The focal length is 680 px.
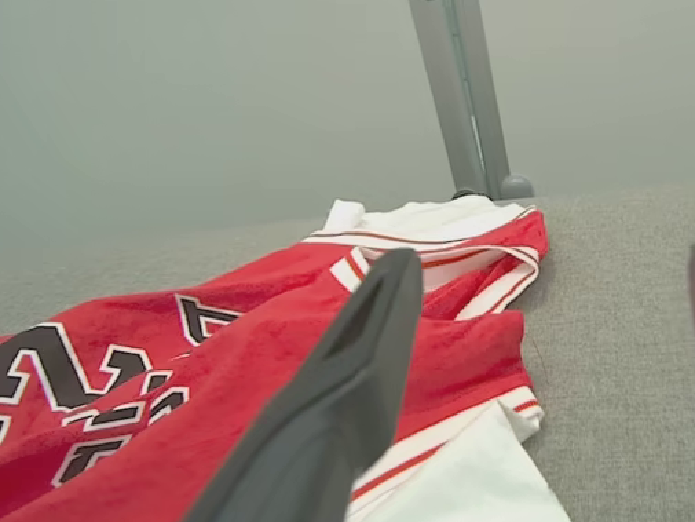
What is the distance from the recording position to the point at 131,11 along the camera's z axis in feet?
2.768

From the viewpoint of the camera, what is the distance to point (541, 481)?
0.756ft

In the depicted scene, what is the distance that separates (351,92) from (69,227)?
1.529 ft

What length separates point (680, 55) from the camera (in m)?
0.662

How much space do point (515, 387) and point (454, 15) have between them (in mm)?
557

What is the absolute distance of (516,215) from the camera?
42.1 cm

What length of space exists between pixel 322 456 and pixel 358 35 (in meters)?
0.741

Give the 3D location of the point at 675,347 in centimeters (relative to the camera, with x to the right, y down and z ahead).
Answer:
(14.5, 4.1, 28.4)

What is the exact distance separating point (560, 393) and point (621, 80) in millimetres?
532

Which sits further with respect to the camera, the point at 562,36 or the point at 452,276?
the point at 562,36

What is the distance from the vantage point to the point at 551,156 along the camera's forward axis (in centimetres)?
77.8

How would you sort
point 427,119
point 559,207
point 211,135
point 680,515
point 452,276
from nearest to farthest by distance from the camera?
point 680,515, point 452,276, point 559,207, point 427,119, point 211,135

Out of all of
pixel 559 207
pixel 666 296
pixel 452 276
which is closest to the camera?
pixel 666 296

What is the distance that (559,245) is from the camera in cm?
39.3

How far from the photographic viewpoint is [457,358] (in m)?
0.284

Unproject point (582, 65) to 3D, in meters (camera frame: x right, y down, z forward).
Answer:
(0.255, -0.217, 0.708)

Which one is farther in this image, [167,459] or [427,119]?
[427,119]

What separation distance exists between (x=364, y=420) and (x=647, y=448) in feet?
0.654

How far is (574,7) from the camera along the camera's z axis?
679mm

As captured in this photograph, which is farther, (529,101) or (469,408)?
(529,101)

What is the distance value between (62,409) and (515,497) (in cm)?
23.4

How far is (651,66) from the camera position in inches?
26.74

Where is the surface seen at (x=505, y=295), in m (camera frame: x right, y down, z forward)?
(0.078, 0.018, 0.336)
